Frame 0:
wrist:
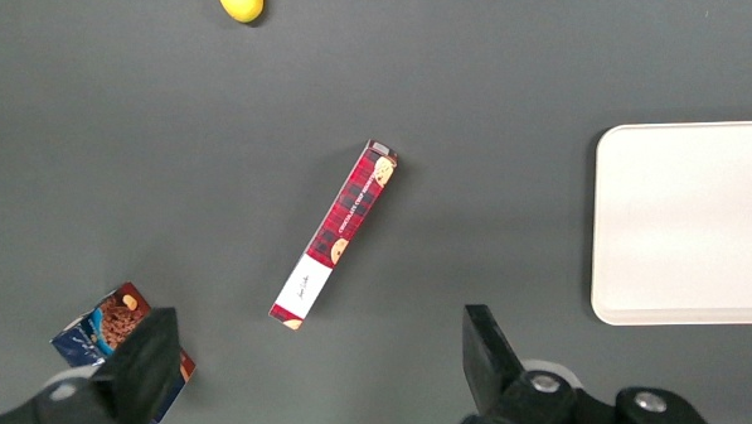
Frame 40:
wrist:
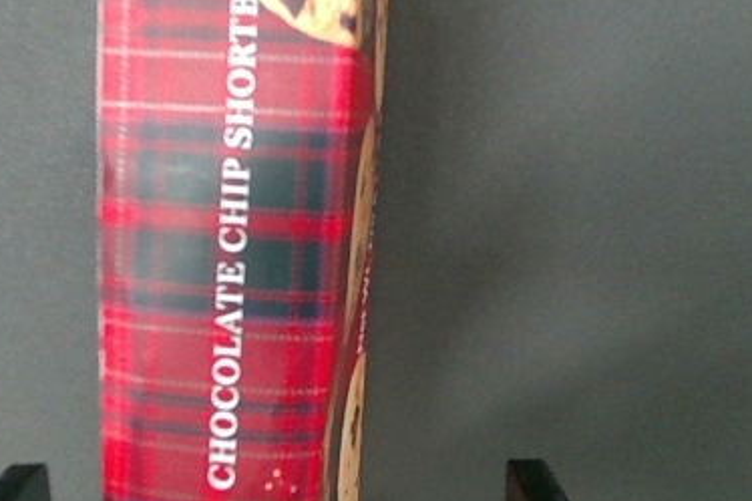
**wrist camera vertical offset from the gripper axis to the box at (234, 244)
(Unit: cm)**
5.5 centimeters up

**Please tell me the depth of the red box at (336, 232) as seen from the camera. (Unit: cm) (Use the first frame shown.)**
56.3 centimeters

